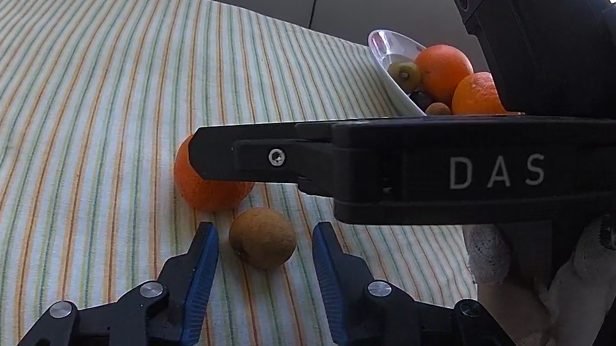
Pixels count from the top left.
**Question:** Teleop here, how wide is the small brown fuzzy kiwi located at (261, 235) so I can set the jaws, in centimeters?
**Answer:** 2.7 cm

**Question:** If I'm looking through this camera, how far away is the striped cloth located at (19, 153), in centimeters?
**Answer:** 11.6 cm

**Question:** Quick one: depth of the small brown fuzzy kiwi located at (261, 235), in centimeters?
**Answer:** 11.8 cm

